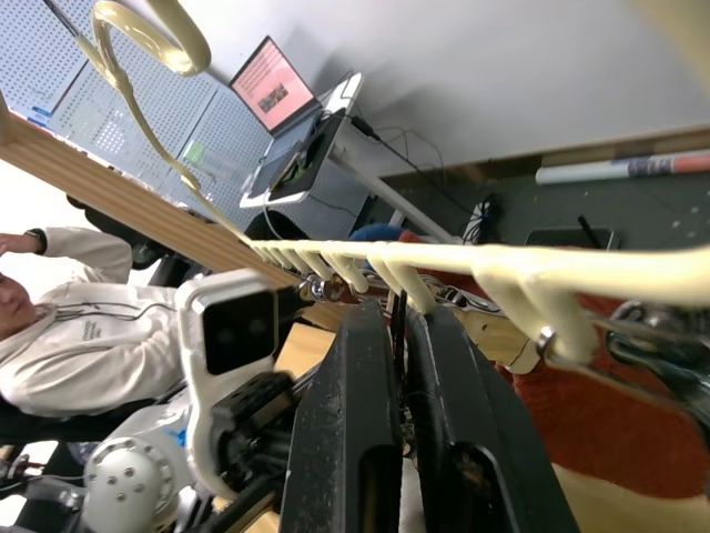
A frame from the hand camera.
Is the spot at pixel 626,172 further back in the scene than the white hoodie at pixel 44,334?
Yes
